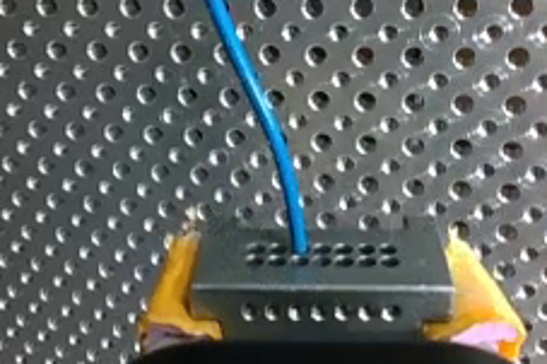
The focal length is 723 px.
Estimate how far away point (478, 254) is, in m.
0.32
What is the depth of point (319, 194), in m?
0.33
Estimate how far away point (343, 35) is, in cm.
29.6
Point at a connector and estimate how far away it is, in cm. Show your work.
Position in the image: (321, 268)
Edges: (194, 278), (449, 278)
Apparent span = 449 - 194 = 255 px
Physical span ~ 4.0 cm
Distance from the camera = focal length * physical span / apparent span = 723 * 4.0 / 255 = 11.3 cm
